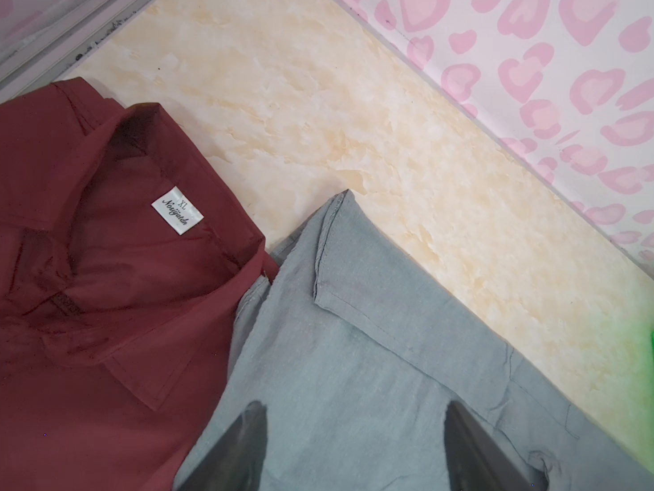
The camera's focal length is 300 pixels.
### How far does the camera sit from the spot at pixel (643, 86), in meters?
I'd say 0.361 meters.

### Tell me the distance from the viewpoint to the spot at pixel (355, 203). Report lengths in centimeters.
Maybe 33.0 centimeters.

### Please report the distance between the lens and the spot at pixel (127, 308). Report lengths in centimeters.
23.0 centimeters.

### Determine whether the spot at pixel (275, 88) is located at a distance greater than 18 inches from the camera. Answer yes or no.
no

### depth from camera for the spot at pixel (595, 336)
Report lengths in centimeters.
I'd say 44.3 centimeters.

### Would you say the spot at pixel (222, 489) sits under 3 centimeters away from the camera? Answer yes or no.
no

